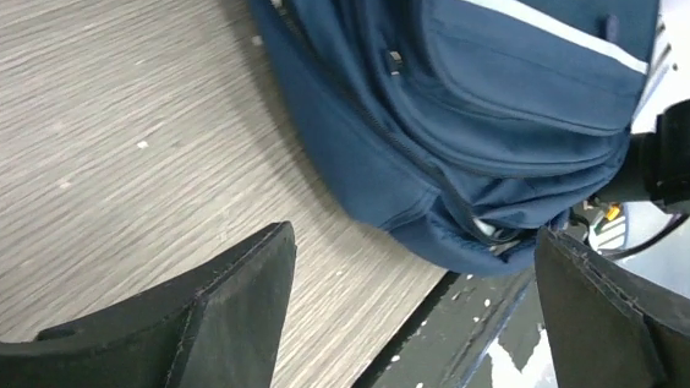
> State the distance between the gripper fingertips and the bag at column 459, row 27.
14.3 cm
